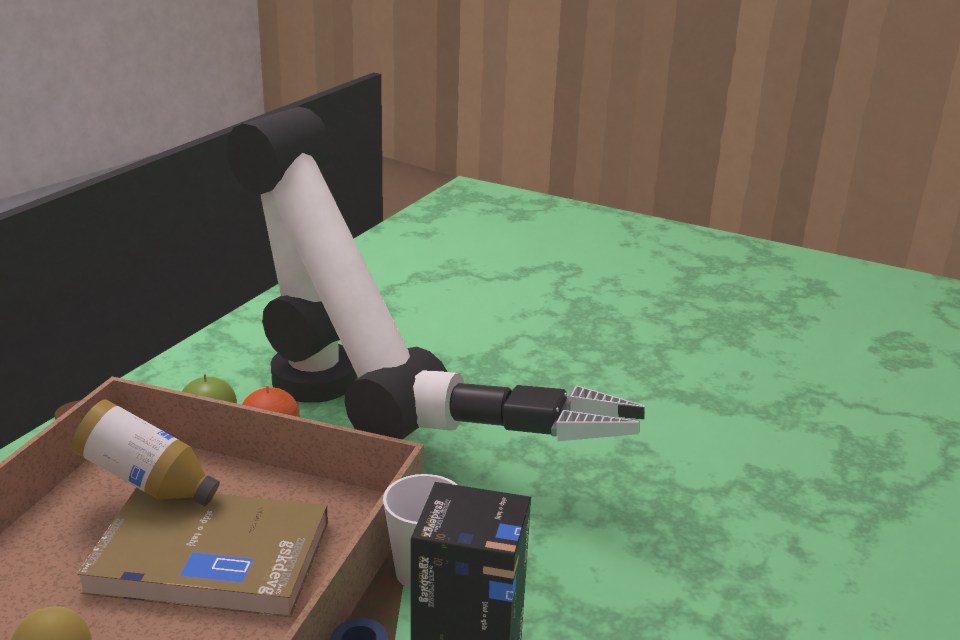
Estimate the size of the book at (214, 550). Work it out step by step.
Actual size ≈ 21.5 cm
Edges: (101, 538), (312, 561)
Size in the image = sqrt((312 - 101)^2 + (561 - 538)^2) = 212 px
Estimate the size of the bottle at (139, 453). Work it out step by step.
Actual size ≈ 15.6 cm
Edges: (82, 421), (213, 495)
Size in the image = sqrt((213 - 82)^2 + (495 - 421)^2) = 150 px
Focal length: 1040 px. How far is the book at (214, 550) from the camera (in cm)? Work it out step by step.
Depth = focal length * actual size / size in the image = 1040 * 21.5 / 212 = 105.5 cm
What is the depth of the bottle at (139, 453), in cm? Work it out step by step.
Depth = focal length * actual size / size in the image = 1040 * 15.6 / 150 = 108.2 cm
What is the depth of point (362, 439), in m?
1.154
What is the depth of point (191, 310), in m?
1.785
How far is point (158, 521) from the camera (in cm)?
107.9
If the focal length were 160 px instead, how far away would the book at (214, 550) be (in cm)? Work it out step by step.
Depth = focal length * actual size / size in the image = 160 * 21.5 / 212 = 16.2 cm
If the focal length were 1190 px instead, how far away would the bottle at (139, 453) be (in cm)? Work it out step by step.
Depth = focal length * actual size / size in the image = 1190 * 15.6 / 150 = 123.8 cm
